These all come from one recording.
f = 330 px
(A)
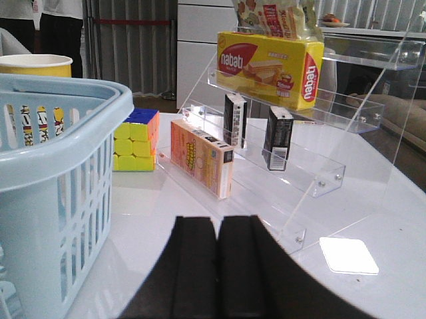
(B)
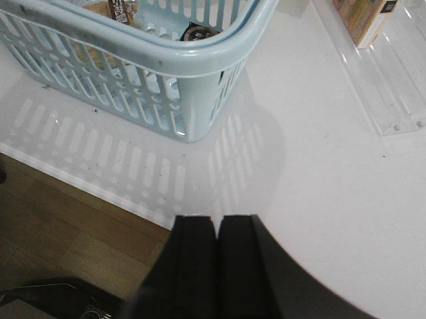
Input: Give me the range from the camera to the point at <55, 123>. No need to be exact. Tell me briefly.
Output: Estimated at 403mm.
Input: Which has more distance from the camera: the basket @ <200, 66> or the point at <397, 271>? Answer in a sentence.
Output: The point at <397, 271> is more distant.
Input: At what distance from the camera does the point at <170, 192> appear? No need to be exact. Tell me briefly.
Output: 369mm.
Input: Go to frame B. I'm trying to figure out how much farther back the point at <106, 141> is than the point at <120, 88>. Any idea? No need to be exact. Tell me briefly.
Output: Close to 69mm.
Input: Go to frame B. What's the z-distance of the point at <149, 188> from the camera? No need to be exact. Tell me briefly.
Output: 370mm or so.
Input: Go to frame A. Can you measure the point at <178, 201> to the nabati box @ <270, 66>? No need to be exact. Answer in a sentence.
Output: They're about 241mm apart.
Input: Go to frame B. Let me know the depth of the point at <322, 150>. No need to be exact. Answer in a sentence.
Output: It's roughly 400mm from the lens.
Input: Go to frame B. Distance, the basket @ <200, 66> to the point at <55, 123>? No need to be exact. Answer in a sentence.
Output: The distance is about 260mm.
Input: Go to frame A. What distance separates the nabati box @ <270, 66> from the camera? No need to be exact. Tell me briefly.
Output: Around 478mm.
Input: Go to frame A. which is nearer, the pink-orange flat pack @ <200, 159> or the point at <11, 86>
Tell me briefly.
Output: The point at <11, 86>, I think.
